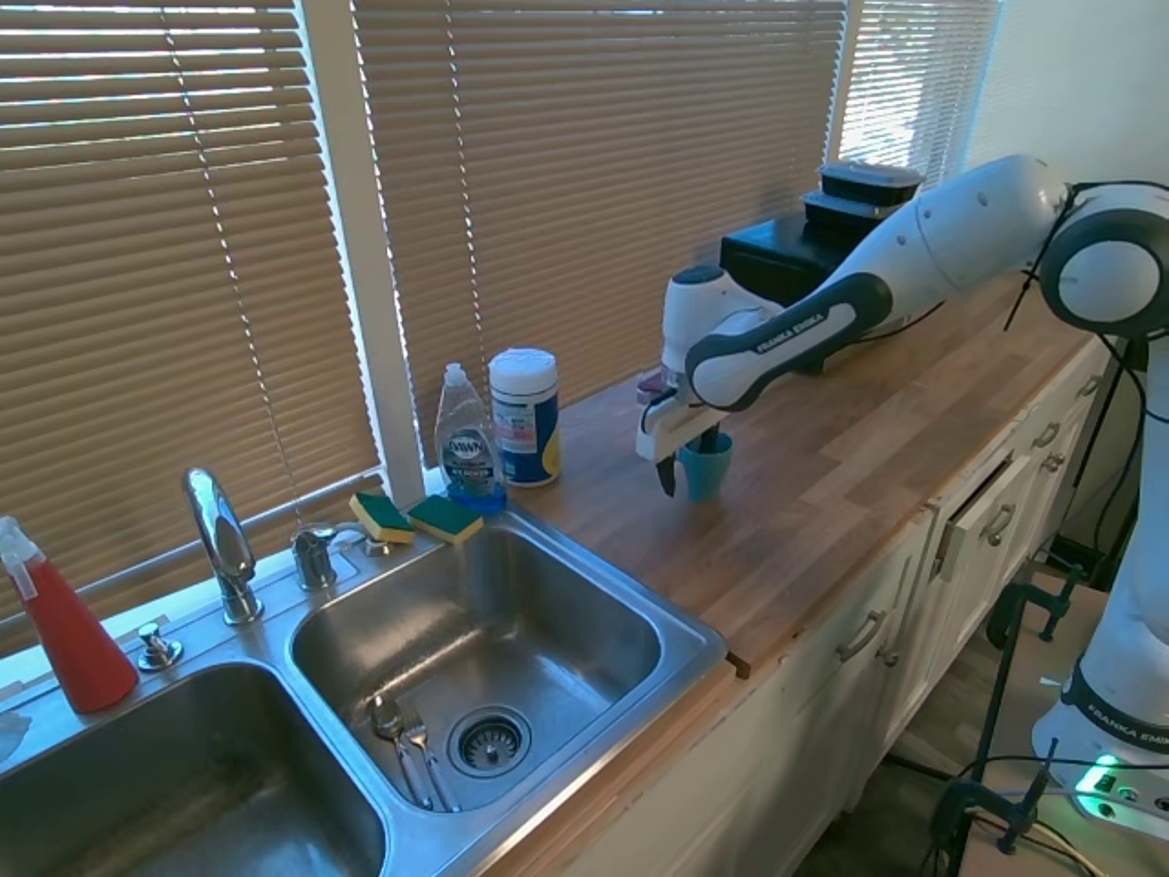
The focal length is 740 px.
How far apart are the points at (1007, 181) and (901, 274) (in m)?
0.120
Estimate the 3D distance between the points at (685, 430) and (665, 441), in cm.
4.3
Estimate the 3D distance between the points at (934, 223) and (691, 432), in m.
0.444
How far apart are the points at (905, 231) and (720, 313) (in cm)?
25.4
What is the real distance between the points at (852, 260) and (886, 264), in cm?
3.8
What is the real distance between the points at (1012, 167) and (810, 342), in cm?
24.1
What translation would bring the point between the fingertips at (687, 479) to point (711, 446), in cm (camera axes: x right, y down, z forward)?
3.5, -5.2, -1.1
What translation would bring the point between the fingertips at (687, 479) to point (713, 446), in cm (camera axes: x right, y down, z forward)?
3.9, -5.2, -0.7
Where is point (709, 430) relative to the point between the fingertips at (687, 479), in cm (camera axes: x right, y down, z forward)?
3.0, -7.7, -2.8
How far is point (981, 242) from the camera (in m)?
0.696
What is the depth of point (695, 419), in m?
1.061
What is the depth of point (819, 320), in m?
0.782
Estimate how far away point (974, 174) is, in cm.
70.4
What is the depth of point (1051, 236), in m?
0.683
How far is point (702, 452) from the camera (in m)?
1.160
